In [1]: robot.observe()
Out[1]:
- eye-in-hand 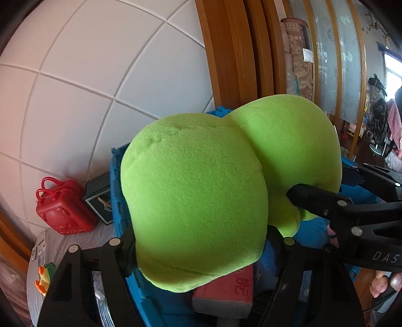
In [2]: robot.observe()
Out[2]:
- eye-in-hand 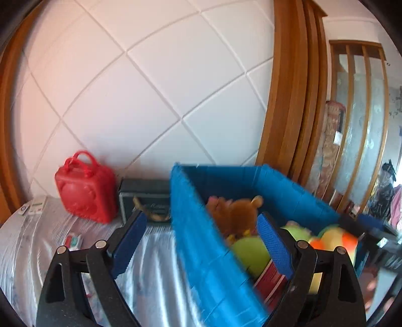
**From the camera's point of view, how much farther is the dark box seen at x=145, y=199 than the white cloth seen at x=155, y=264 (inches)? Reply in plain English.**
My estimate is 4.3 inches.

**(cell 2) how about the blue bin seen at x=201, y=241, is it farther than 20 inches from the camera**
no

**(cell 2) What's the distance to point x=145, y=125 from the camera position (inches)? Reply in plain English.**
Point x=145, y=125 sits about 24.9 inches away.

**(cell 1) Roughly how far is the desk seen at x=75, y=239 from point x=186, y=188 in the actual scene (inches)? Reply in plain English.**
It comes to 30.7 inches.

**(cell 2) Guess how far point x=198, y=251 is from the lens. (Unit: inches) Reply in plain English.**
About 10.2 inches from the camera.

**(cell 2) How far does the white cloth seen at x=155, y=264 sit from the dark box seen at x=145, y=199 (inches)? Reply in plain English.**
About 9.5 inches apart.

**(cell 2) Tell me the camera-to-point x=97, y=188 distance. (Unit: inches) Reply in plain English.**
Around 17.9 inches.

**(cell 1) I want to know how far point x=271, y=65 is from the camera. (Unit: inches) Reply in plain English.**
About 24.0 inches.

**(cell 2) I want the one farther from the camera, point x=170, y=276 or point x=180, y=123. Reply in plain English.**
Point x=180, y=123 is the more distant one.

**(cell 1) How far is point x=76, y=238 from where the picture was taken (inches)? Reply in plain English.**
Close to 19.5 inches.

